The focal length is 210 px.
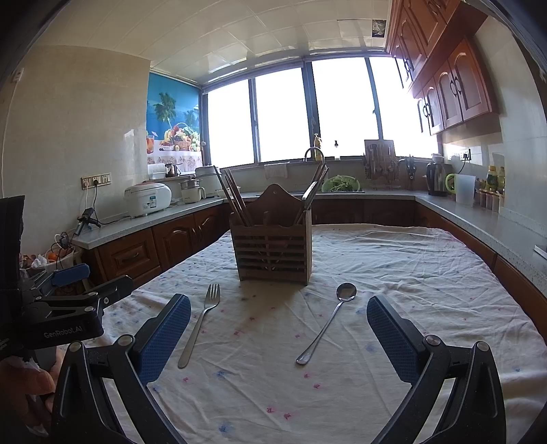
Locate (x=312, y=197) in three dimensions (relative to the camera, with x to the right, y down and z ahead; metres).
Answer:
(0.064, -0.069, 0.383)

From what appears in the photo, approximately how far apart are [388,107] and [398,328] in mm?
2235

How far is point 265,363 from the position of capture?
0.211 m

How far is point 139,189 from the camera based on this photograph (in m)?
1.129

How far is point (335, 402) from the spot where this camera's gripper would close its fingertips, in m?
0.139

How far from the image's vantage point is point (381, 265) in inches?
16.44

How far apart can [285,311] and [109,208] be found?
1.545m

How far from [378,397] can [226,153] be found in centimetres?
257.3

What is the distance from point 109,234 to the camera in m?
0.787

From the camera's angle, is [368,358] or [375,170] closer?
[368,358]

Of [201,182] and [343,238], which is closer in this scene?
[343,238]

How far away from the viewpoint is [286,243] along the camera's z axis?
372mm

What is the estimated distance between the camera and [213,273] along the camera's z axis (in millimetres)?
457

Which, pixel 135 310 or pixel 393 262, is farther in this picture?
pixel 393 262

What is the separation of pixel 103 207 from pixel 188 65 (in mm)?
1685

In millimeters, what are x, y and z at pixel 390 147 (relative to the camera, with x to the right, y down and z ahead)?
(917, -711, 1429)

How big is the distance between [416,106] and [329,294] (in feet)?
6.574

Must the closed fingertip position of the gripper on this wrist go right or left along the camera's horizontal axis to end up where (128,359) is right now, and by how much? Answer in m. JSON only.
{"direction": "left", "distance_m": 0.055}

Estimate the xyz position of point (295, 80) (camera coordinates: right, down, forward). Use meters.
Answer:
(0.192, -1.654, 1.820)

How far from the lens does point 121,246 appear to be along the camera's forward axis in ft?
2.718

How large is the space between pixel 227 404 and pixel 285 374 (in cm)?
7.3

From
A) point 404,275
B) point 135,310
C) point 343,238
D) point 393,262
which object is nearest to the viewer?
point 135,310

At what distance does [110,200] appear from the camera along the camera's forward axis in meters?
1.171

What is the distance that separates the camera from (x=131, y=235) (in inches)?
34.90

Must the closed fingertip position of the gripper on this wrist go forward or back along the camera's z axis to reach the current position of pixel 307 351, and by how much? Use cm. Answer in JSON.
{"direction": "forward", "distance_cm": 9.7}

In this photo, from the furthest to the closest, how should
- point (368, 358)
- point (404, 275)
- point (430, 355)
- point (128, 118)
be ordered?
point (128, 118), point (404, 275), point (368, 358), point (430, 355)

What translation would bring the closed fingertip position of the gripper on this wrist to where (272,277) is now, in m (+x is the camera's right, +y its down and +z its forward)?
(-0.011, 0.047, 0.273)
